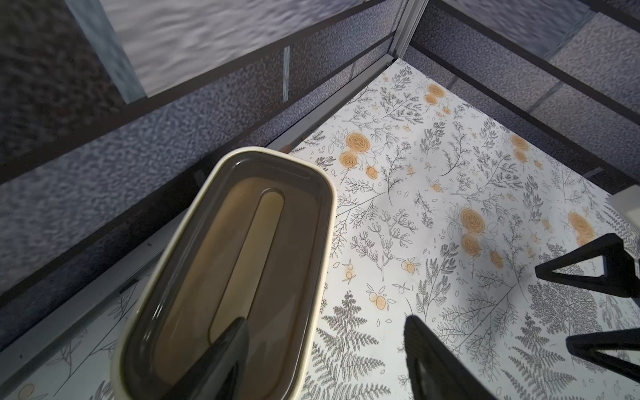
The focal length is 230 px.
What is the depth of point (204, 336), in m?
0.15
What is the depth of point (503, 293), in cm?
28.7
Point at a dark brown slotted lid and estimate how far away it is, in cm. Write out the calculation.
Location: (243, 265)
Edge pixels: (166, 261), (309, 317)
Apparent size = √((309 - 166)² + (317 - 261)²) = 154 px
Actual size ≈ 10.9 cm
Depth = focal length × actual size / apparent size = 230 × 10.9 / 154 = 16.3 cm
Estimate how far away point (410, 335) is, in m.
0.09
